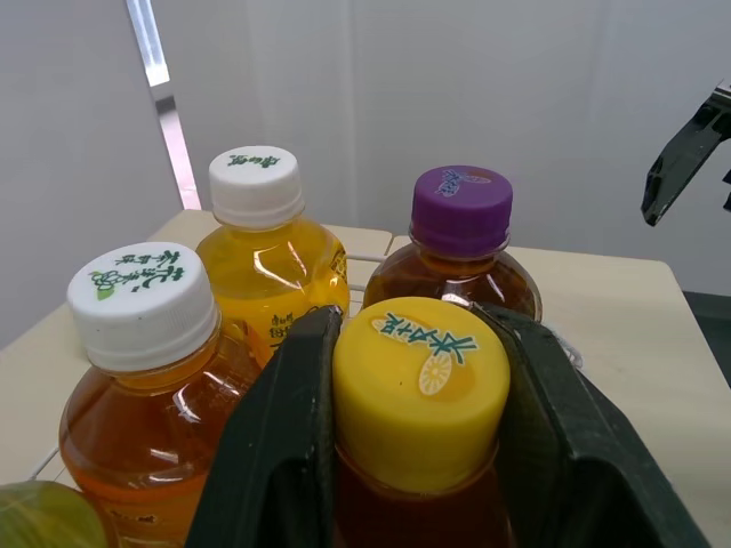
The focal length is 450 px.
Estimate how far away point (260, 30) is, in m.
0.753
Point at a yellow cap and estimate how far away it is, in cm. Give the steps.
Location: (423, 370)
Endpoints: (421, 298), (421, 492)
Apparent size = 492 − 298 = 194 px
Physical size ≈ 3.3 cm
Distance from the camera = focal length × physical size / apparent size = 450 × 3.3 / 194 = 7.7 cm
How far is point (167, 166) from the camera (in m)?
0.853
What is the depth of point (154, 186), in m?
0.833
